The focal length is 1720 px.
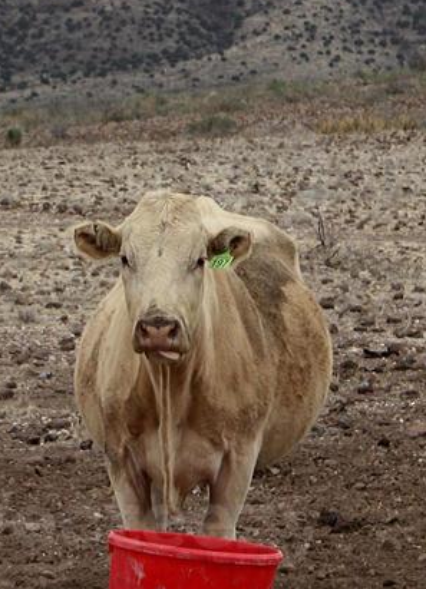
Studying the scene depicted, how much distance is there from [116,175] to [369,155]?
181 inches

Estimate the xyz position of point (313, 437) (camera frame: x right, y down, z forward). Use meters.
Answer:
(0.65, 0.93, 11.23)

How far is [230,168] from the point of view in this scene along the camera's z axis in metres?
29.6

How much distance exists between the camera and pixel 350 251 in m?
18.5

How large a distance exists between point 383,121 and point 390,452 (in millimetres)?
27332

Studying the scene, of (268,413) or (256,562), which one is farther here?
(268,413)

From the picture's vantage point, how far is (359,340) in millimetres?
14008

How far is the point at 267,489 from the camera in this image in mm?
10199

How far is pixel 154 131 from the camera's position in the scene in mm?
40179

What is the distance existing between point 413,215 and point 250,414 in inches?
550

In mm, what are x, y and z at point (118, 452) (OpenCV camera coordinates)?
(-424, 704, 7745)

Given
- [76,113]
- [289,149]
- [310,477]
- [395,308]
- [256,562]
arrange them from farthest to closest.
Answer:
[76,113] > [289,149] > [395,308] > [310,477] > [256,562]

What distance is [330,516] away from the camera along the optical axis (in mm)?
9528

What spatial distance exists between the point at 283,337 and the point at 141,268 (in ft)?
7.05

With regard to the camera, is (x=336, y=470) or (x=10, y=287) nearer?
(x=336, y=470)

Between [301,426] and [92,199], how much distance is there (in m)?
15.4

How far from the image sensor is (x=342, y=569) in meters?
8.80

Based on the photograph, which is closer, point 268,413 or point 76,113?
point 268,413

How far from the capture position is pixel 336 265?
1753cm

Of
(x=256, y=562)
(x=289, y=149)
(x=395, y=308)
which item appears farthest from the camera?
(x=289, y=149)

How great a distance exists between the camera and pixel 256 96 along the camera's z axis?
50513 millimetres

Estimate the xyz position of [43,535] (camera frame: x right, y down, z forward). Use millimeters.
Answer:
(-919, 1305, 9411)

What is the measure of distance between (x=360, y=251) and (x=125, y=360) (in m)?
11.0
